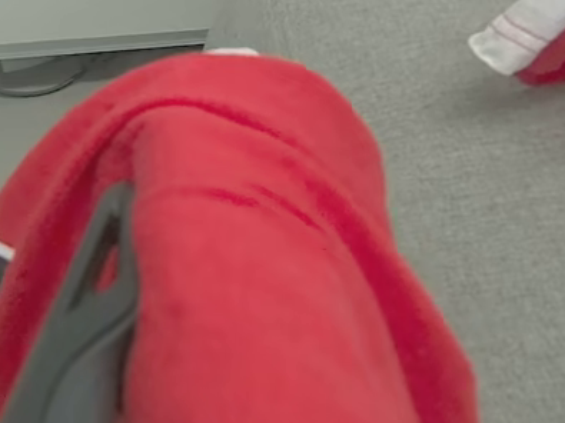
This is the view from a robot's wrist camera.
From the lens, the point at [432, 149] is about 285 millimetres away.
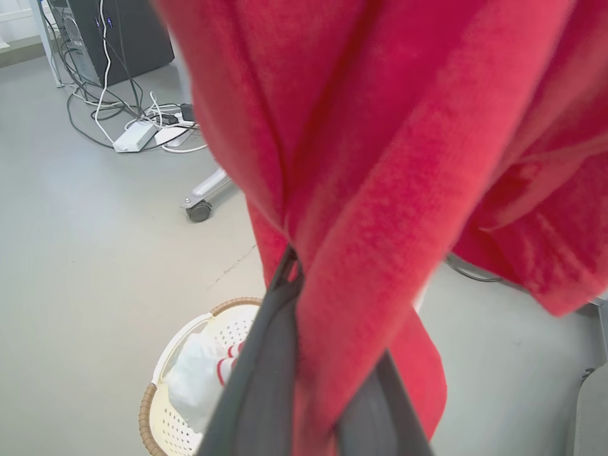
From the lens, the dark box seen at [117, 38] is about 1459 millimetres away.
